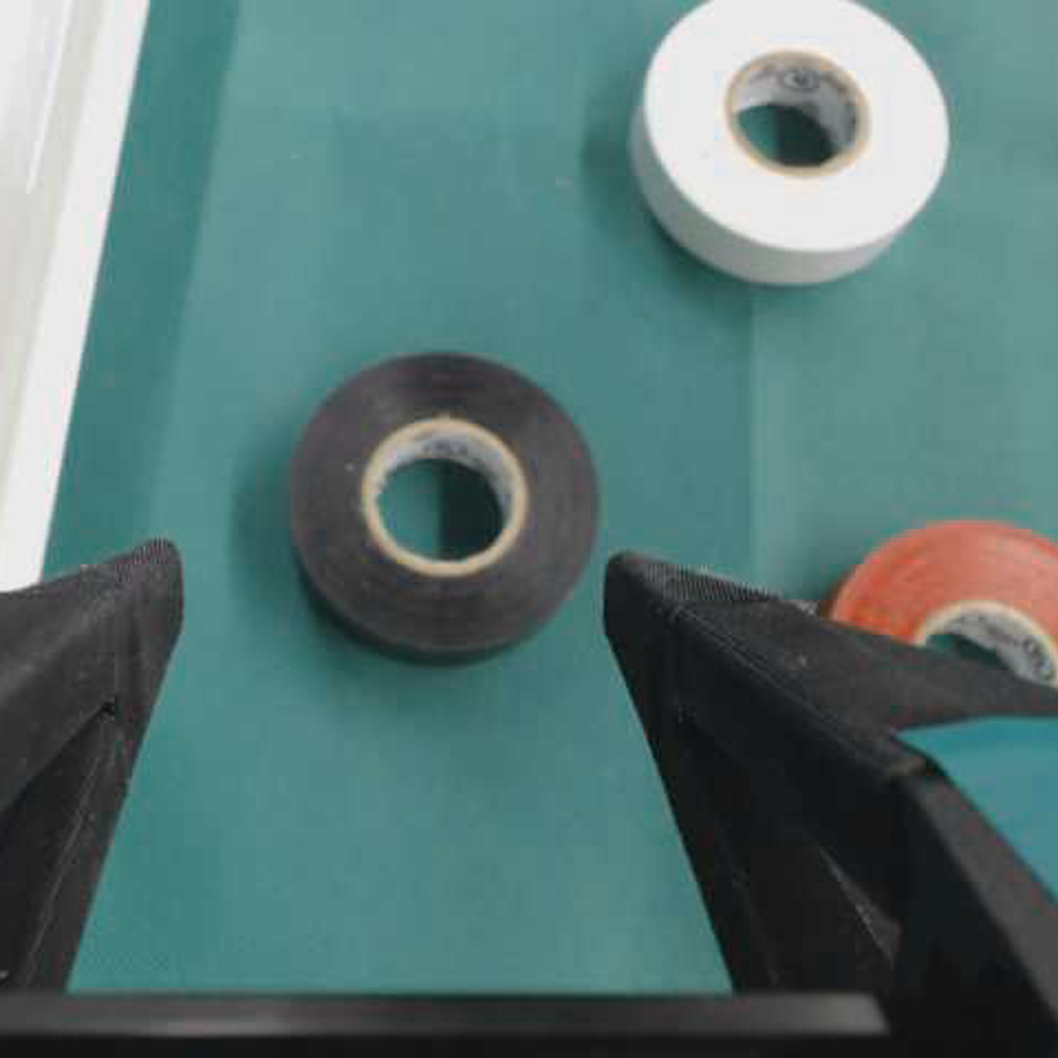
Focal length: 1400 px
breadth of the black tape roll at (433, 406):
6.8 cm
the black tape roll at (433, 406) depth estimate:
31.9 cm
